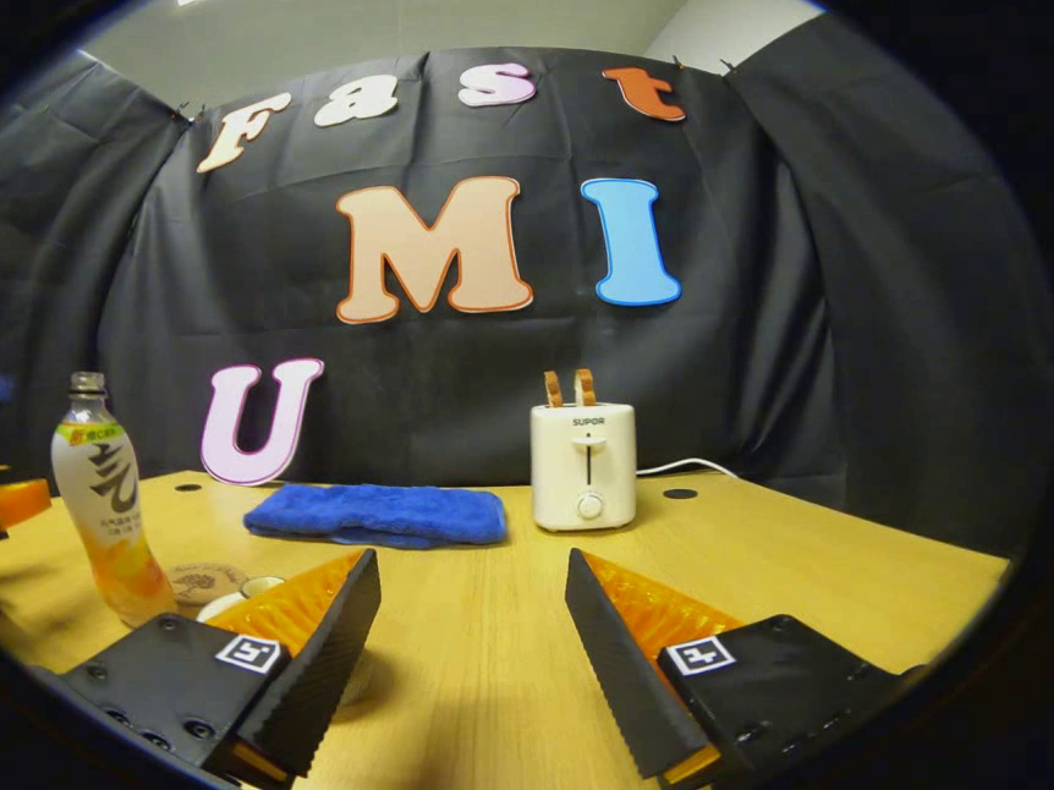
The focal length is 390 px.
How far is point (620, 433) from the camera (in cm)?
45.9
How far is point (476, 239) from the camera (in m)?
0.715
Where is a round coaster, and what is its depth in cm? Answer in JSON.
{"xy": [208, 579], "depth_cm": 28.0}
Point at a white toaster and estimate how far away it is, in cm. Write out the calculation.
Position in the image: (582, 465)
Edges: (532, 468), (635, 466)
Size in the image = √((635 - 532)² + (468 - 466)²) = 103 px
Real size ≈ 13.2 cm
Depth = focal length × real size / size in the image = 390 × 13.2 / 103 = 50.0 cm
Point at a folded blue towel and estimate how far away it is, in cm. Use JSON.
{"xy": [375, 513], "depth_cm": 45.5}
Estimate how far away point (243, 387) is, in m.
0.777
